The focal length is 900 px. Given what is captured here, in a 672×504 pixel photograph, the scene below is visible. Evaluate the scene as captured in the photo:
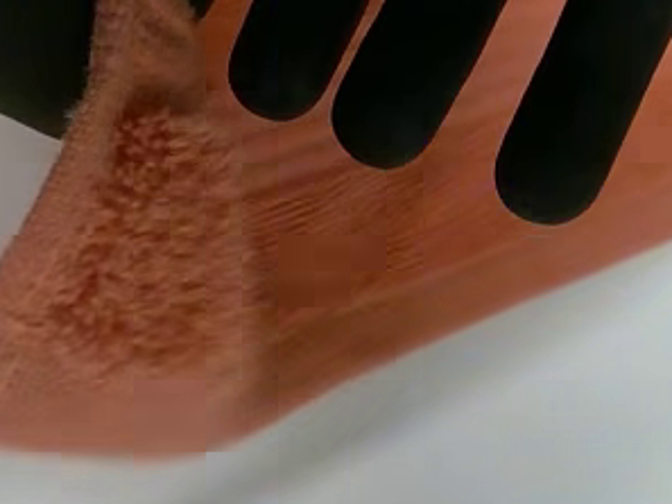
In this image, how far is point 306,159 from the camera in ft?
0.83

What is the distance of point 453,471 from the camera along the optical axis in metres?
0.28

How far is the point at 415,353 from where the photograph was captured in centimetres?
27.2

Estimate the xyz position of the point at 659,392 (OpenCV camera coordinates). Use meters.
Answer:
(0.102, 0.044, 0.293)

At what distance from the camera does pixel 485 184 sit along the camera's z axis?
0.884 ft

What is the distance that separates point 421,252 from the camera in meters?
0.27

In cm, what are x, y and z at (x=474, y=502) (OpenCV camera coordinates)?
(4.2, 7.7, 28.3)

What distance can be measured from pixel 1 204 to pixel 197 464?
0.307ft

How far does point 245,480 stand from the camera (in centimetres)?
26.6

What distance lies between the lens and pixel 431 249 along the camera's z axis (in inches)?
10.56

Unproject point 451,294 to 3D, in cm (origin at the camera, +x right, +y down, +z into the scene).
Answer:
(3.4, 1.2, 27.2)

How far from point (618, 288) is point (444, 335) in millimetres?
58

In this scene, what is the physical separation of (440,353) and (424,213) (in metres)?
0.04

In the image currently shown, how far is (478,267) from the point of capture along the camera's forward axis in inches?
10.73

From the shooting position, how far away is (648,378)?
0.29 meters

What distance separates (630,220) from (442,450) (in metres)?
0.09

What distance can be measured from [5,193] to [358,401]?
0.12 meters

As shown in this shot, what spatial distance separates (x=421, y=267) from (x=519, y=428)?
6.0cm
